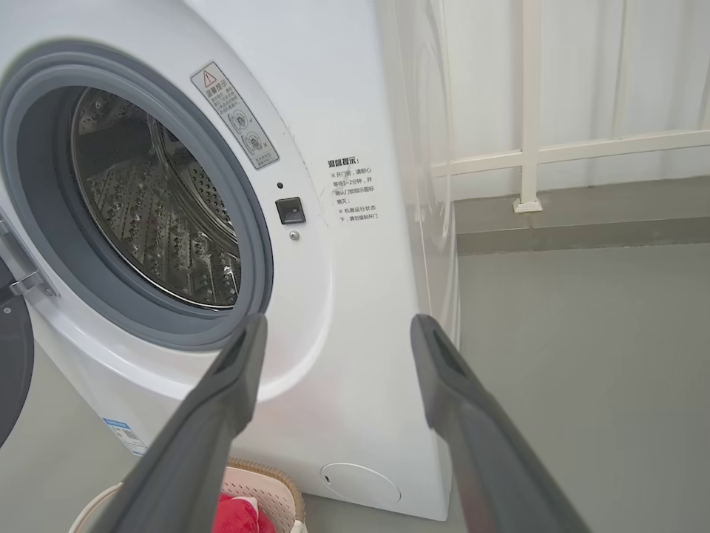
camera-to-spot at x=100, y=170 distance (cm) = 48.9
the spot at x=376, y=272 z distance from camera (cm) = 28.1
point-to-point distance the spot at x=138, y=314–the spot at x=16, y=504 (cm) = 52.6
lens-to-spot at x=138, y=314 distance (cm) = 45.0
